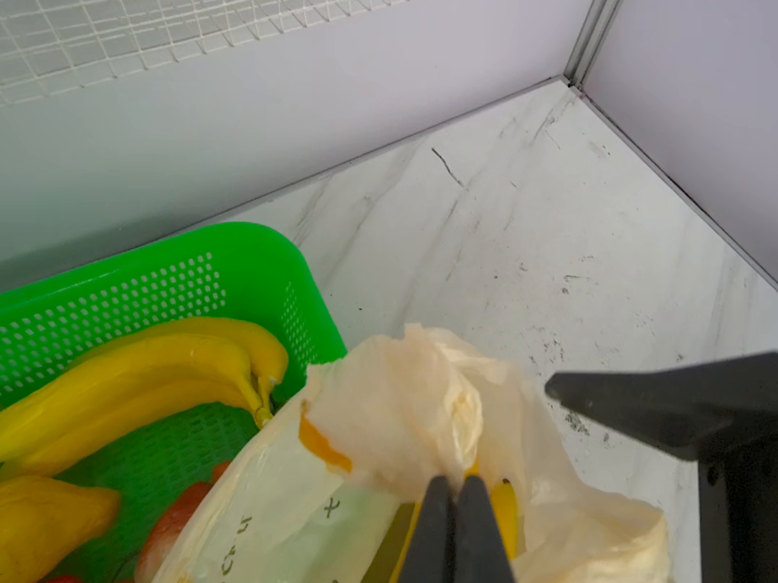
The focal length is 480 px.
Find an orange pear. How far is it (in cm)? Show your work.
Location: (29, 530)
Edge pixels: (0, 482), (59, 562)
Apparent span = sqrt((59 - 0)^2 + (562 - 482)^2) = 99 px
True span ≈ 6.4 cm
Distance from the camera = focal length * true span / apparent span = 480 * 6.4 / 99 = 31.0 cm
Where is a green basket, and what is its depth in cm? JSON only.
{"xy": [82, 297], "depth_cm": 37.9}
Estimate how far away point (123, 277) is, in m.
0.389
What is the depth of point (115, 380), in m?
0.365
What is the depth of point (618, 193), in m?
0.678
